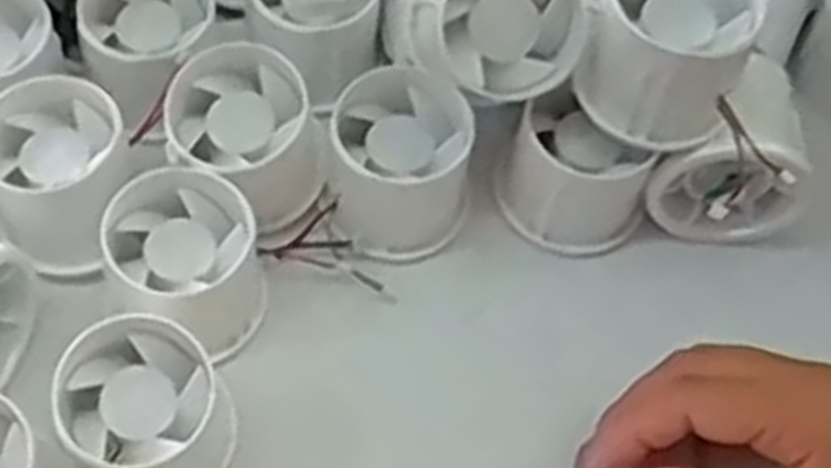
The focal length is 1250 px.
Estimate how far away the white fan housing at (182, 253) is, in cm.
44.0
